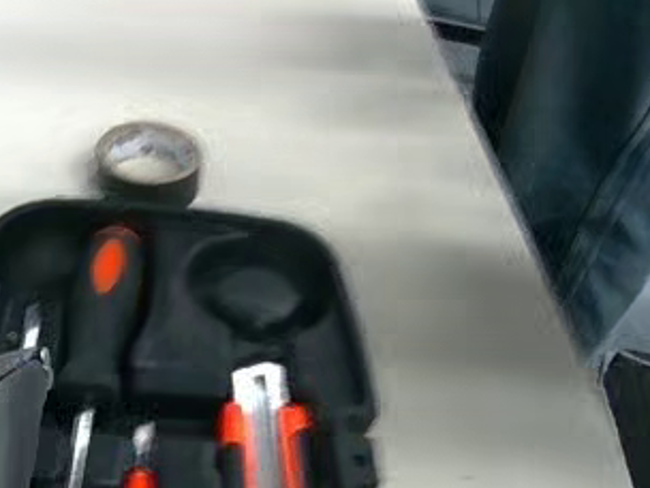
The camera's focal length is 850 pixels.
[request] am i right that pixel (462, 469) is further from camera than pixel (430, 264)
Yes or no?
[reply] No
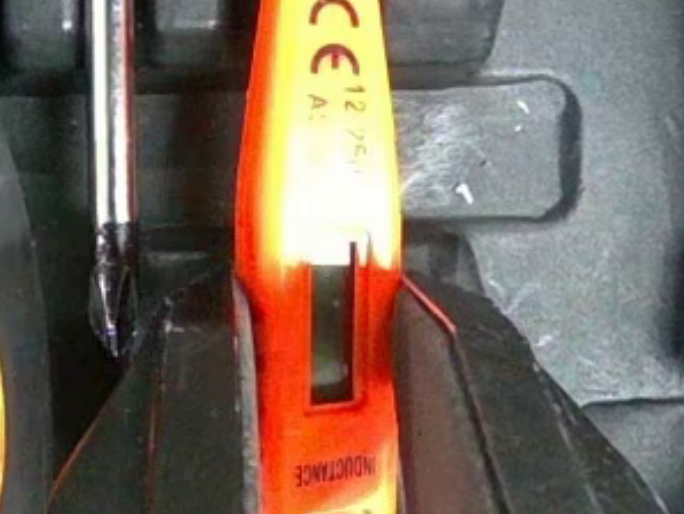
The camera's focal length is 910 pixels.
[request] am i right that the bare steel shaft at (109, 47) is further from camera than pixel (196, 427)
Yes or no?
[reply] Yes
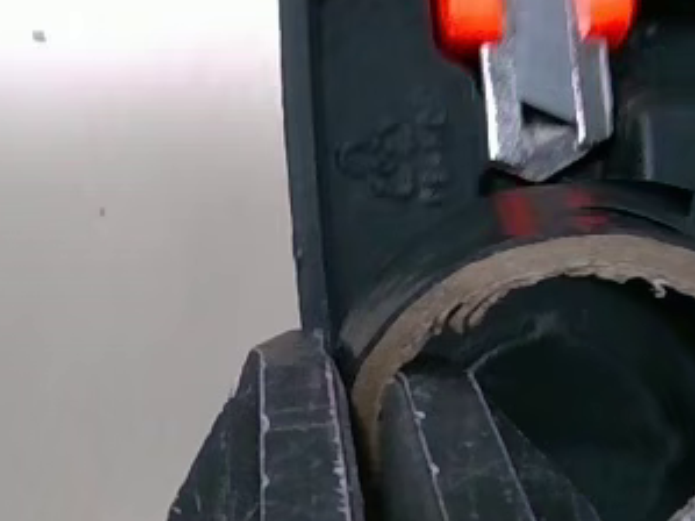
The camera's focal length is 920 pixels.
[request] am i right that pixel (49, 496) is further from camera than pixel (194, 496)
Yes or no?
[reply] Yes
